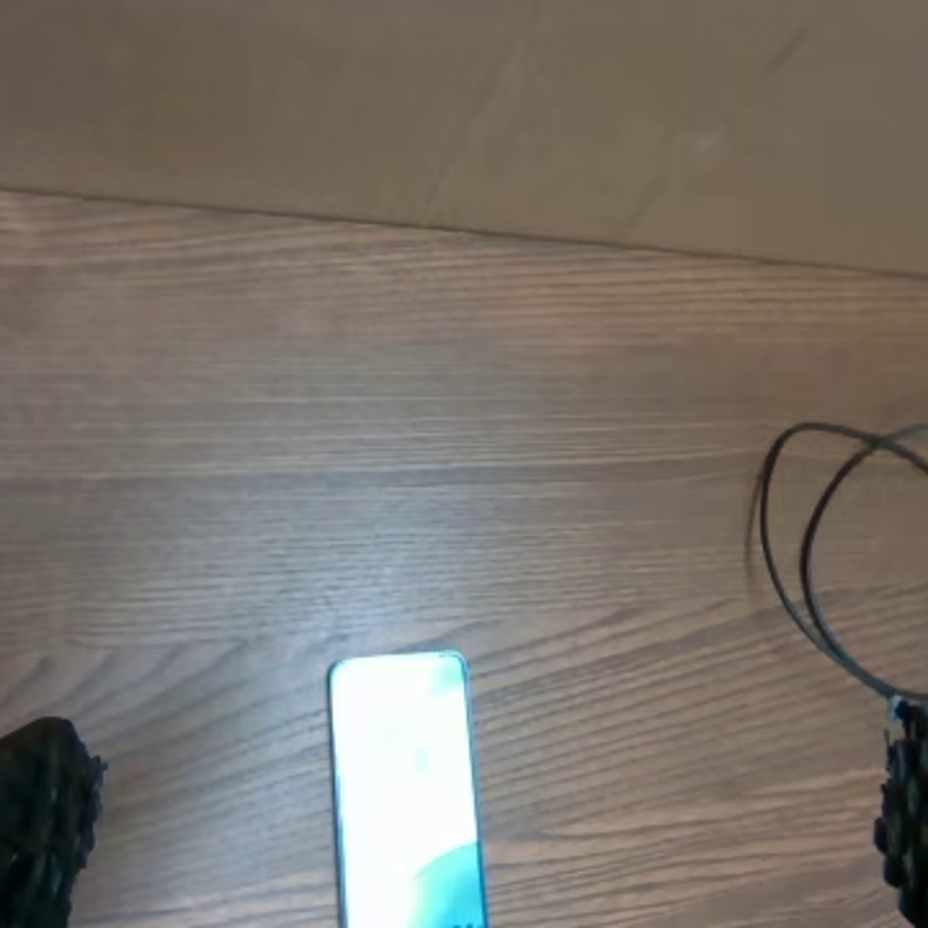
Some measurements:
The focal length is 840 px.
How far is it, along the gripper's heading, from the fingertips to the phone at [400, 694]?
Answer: 28.5 centimeters
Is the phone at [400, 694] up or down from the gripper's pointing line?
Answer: down
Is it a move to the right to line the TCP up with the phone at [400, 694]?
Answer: no
